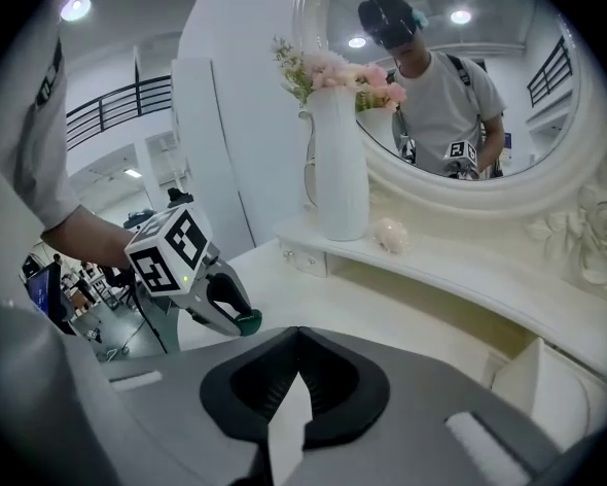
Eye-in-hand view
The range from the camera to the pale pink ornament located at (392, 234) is 19cm.
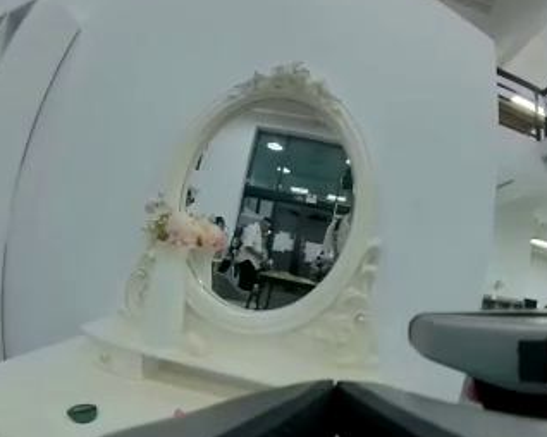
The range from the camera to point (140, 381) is 52cm.
